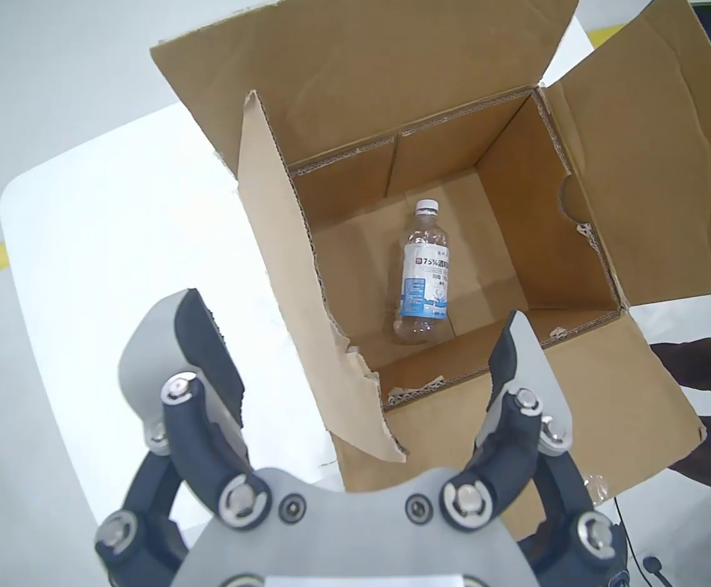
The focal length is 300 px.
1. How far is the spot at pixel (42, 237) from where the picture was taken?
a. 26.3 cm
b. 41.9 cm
b. 41.9 cm
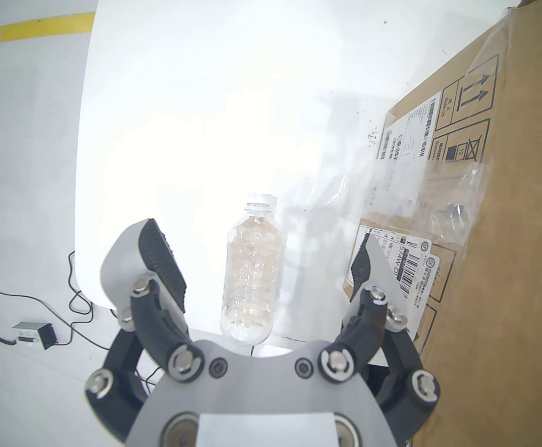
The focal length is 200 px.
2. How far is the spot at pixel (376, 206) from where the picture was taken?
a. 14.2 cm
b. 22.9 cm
b. 22.9 cm
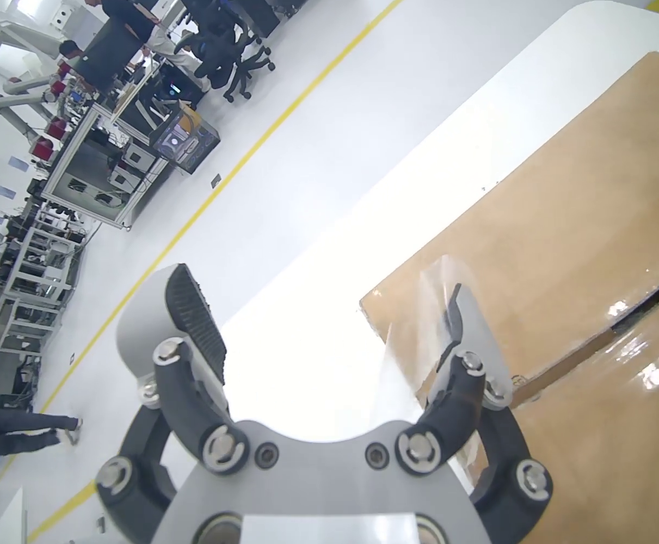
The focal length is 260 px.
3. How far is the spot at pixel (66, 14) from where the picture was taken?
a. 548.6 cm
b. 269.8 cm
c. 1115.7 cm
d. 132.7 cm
b. 269.8 cm
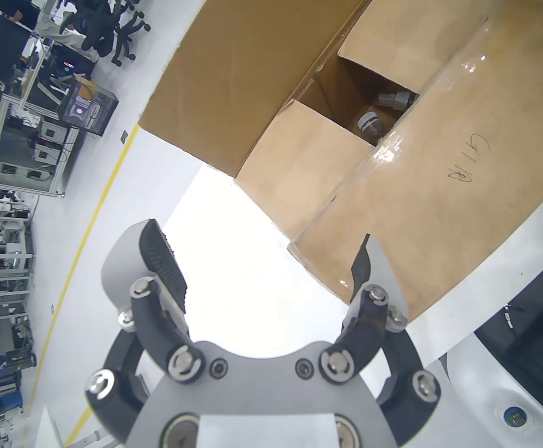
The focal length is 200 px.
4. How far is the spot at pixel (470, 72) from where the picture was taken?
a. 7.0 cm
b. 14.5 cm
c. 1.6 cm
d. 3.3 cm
b. 14.5 cm
